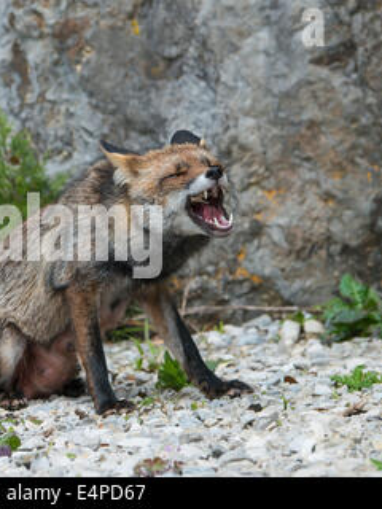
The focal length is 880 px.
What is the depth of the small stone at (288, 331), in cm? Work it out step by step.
Endpoints: (289, 319), (289, 346)
Actual size ≈ 20.1 cm
Apparent size = 346 - 319 = 27 px
Distance from the camera = focal length · actual size / apparent size = 880 · 20.1 / 27 = 655.1 cm
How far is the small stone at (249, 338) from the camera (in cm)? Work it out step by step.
Endpoints: (233, 338), (265, 336)
Actual size ≈ 23.4 cm
Apparent size = √((265 - 233)² + (338 - 336)²) = 32 px
Distance from the camera = focal length · actual size / apparent size = 880 · 23.4 / 32 = 643.5 cm
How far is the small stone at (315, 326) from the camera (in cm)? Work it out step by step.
Endpoints: (302, 328), (324, 328)
Actual size ≈ 16.4 cm
Apparent size = 324 - 302 = 22 px
Distance from the camera = focal length · actual size / apparent size = 880 · 16.4 / 22 = 656.0 cm
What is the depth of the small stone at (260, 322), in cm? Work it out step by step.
Endpoints: (245, 326), (270, 317)
Actual size ≈ 21.5 cm
Apparent size = √((270 - 245)² + (326 - 317)²) = 27 px
Distance from the camera = focal length · actual size / apparent size = 880 · 21.5 / 27 = 700.7 cm
